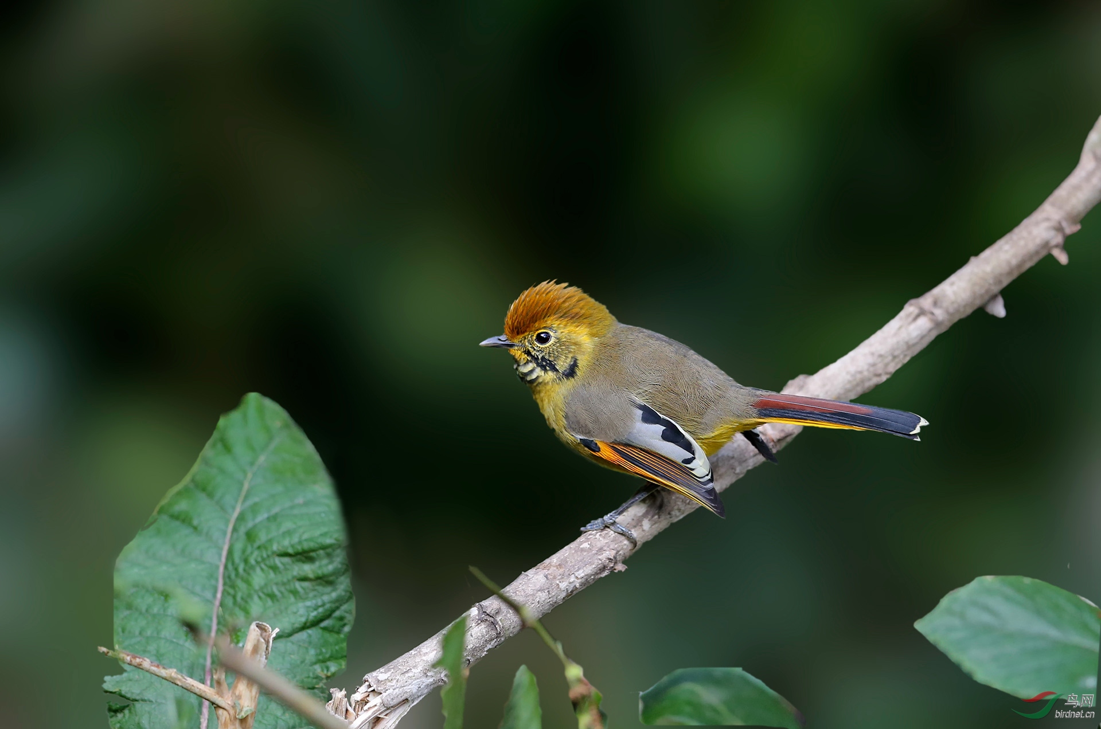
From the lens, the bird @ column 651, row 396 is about 32.9 centimetres away.
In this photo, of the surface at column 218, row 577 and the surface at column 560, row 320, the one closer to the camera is the surface at column 218, row 577.
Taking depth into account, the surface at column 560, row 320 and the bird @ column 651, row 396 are 3.5 centimetres apart.
